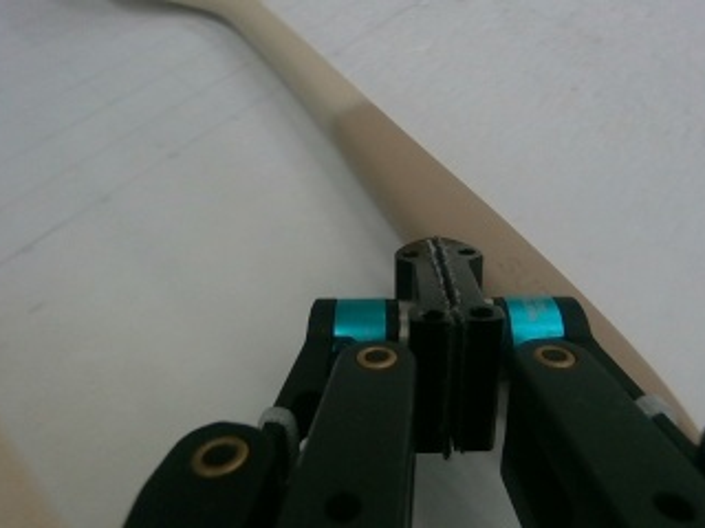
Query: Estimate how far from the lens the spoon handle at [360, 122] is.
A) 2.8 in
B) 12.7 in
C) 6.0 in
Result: C)
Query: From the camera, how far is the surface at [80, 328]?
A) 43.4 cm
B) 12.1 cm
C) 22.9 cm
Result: B)
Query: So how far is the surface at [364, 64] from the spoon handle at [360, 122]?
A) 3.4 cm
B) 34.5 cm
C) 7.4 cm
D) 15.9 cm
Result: A)
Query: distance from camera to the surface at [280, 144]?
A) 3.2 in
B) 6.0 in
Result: B)
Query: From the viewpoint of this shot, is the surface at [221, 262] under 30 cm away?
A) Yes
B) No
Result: A)
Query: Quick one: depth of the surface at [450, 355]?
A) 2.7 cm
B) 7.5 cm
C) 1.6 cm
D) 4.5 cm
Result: B)
